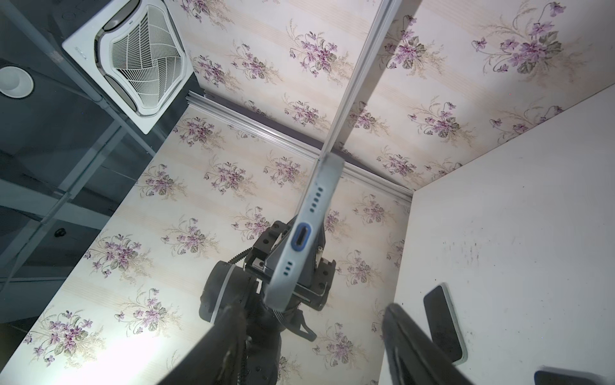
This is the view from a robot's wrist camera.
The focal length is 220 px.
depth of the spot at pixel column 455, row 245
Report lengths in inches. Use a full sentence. The camera sees the spot at pixel column 455, row 245 at a depth of 21.1 inches.
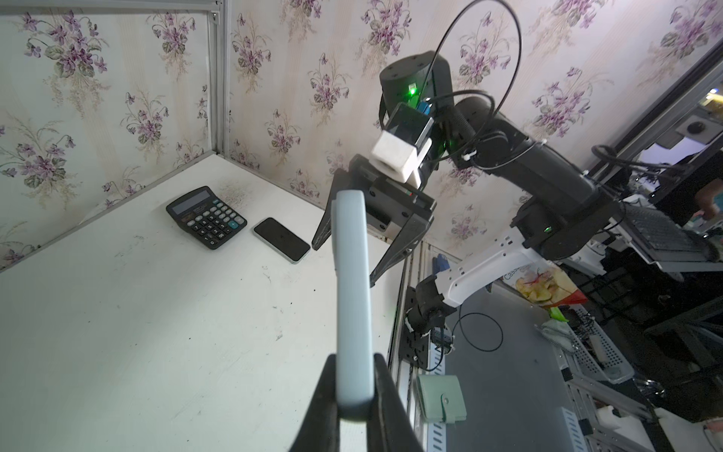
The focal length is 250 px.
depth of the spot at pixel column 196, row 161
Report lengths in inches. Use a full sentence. The camera sees the spot at pixel column 196, row 161 at a depth of 31.6 inches.
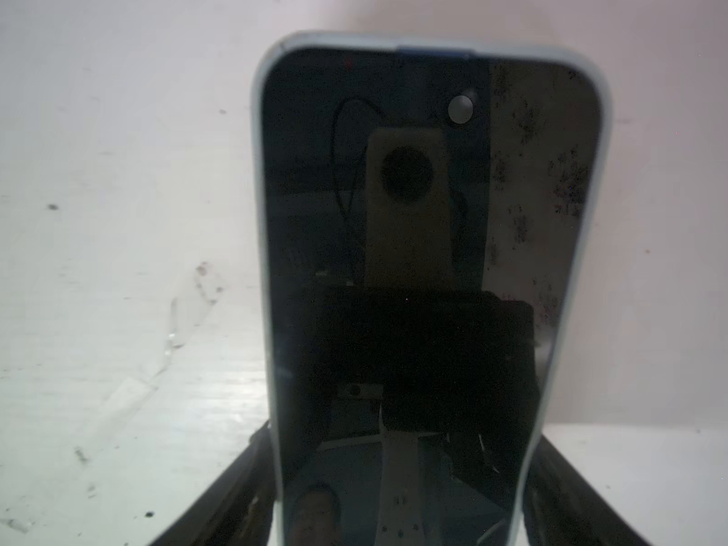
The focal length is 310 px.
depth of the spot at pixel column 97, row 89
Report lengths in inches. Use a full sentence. The camera sees the spot at pixel column 97, row 89 at a depth of 3.8 inches.
